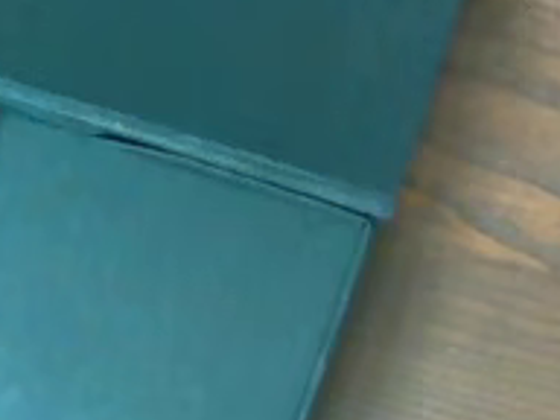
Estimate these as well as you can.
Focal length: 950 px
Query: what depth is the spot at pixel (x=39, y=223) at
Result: 0.329m.
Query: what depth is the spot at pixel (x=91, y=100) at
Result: 0.251m.
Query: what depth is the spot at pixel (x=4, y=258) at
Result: 0.330m.
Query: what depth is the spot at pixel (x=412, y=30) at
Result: 0.264m.
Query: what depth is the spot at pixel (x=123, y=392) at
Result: 0.327m.
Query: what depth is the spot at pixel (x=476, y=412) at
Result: 0.321m.
